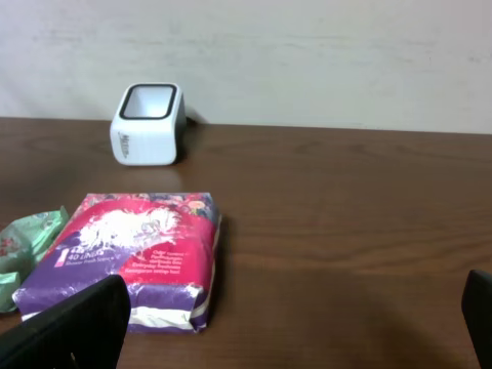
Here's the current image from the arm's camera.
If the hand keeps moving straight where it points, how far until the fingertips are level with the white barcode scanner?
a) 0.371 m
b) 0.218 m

a

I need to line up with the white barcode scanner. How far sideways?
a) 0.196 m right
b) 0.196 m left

b

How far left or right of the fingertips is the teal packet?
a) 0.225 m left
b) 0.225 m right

a

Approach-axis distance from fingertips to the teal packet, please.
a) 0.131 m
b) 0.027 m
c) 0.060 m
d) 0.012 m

a

